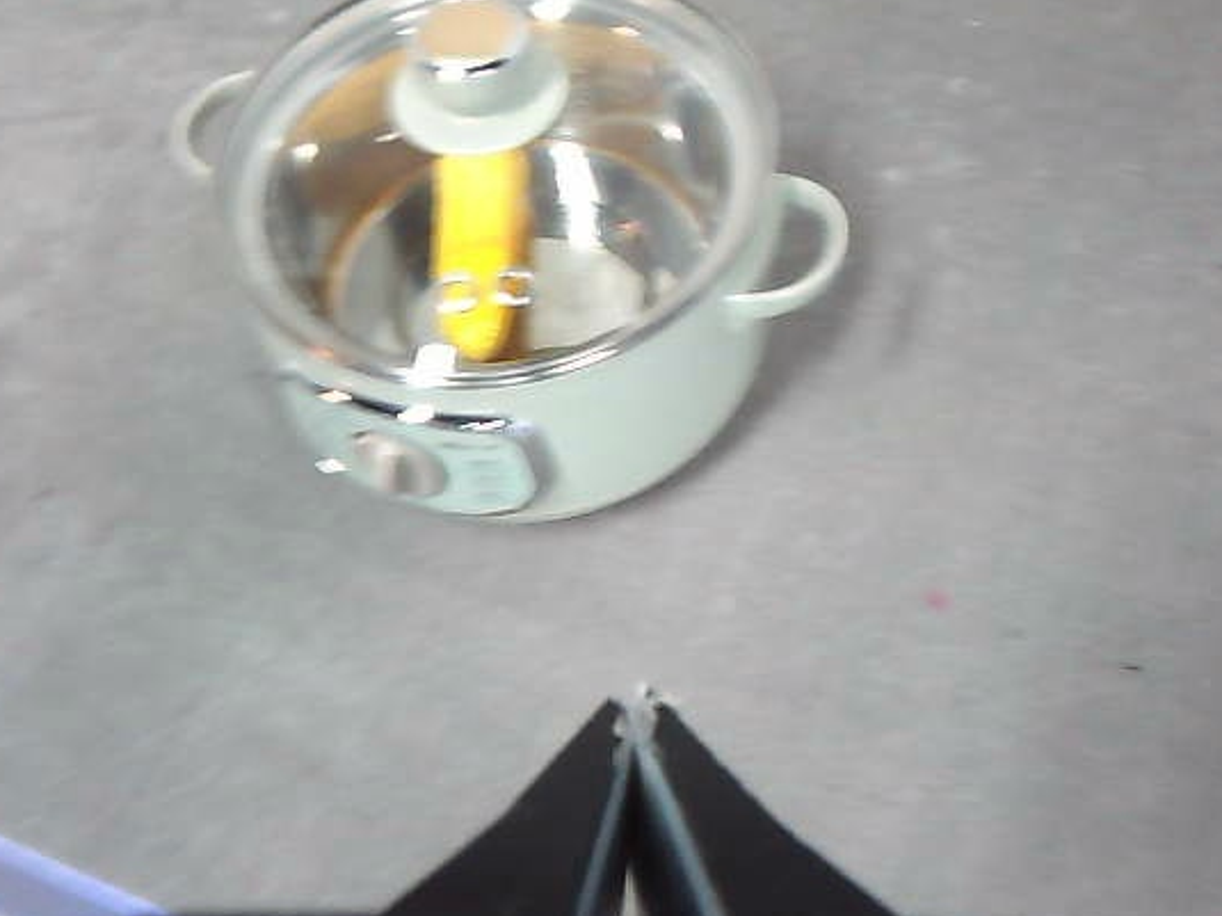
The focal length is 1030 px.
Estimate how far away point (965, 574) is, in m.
0.488
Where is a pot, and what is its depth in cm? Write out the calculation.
Pixel: (583, 426)
Edges: (279, 377), (767, 85)
Apparent size = sqrt((767 - 279)**2 + (377 - 85)**2) = 569 px
Actual size ~ 23.9 cm
Depth = focal length * actual size / apparent size = 1030 * 23.9 / 569 = 43.3 cm
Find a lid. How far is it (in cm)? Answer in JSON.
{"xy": [501, 186], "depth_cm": 46.1}
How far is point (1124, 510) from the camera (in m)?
0.498
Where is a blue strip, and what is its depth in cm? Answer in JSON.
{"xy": [10, 857], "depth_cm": 45.6}
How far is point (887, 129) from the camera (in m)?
0.611
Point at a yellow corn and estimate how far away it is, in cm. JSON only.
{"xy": [483, 254], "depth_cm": 46.9}
